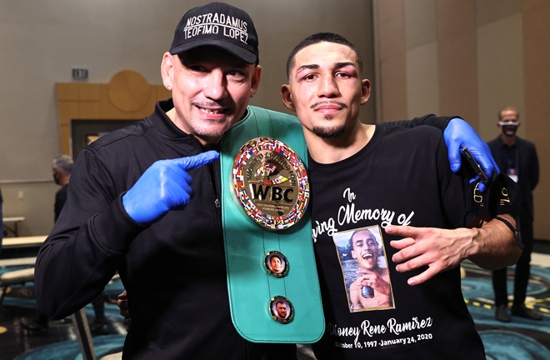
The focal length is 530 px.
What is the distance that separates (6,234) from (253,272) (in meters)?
8.89

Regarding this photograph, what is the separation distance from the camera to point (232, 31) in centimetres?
133

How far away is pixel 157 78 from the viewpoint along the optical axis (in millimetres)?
10086

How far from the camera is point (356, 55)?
1692 millimetres

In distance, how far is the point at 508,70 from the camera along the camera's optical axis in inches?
331

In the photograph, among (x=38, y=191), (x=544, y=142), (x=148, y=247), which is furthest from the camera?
(x=38, y=191)

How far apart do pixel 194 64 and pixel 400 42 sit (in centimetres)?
1020

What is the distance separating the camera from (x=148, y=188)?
3.58 feet

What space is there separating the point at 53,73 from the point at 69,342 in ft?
21.1

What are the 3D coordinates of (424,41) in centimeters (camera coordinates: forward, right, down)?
(1026, 287, -266)

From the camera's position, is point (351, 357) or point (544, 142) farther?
point (544, 142)

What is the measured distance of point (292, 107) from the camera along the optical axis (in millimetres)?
1770

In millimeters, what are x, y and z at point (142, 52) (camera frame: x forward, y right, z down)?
(10008, -2473, -2395)

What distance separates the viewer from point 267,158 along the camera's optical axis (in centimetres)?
147

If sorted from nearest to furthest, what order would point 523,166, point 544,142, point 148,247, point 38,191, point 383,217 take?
point 148,247 < point 383,217 < point 523,166 < point 544,142 < point 38,191

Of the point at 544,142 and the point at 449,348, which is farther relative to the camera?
the point at 544,142

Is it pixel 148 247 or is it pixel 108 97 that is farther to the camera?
pixel 108 97

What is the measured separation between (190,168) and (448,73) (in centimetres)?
933

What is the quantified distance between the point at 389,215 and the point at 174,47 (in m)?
0.75

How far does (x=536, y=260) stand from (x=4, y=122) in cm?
853

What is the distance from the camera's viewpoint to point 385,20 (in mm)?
11141

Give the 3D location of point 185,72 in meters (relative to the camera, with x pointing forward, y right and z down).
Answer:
(1.36, -0.23, -0.28)

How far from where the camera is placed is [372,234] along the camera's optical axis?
5.01 ft
